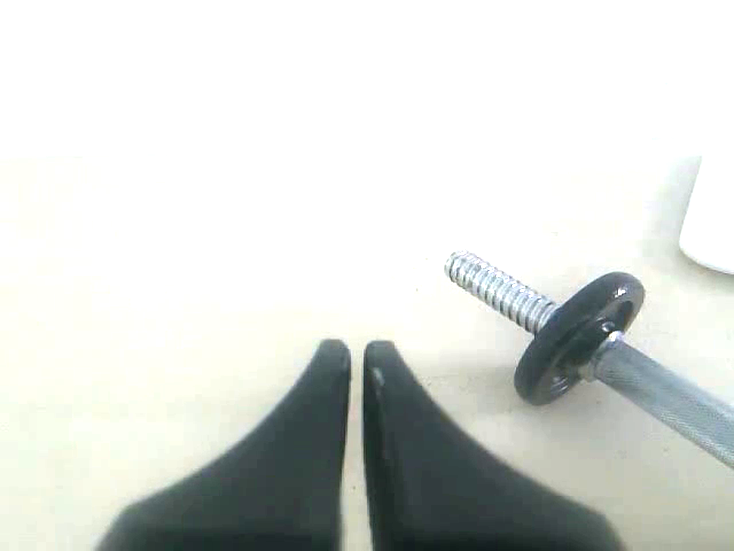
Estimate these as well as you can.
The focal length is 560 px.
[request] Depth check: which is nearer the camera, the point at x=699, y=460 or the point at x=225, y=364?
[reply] the point at x=699, y=460
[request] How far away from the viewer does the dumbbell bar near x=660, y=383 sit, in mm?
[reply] About 288mm.
